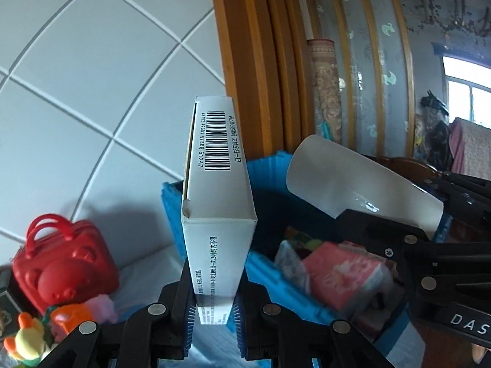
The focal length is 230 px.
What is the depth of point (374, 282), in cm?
22.2
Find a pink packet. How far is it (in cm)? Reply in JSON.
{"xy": [342, 275], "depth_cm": 24.7}
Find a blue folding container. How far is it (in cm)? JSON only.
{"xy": [271, 278], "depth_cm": 23.8}
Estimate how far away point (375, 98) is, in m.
1.071
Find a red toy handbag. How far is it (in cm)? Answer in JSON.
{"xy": [63, 264], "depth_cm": 48.1}
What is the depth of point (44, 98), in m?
0.466
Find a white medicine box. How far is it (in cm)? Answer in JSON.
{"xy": [219, 193], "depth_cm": 6.5}
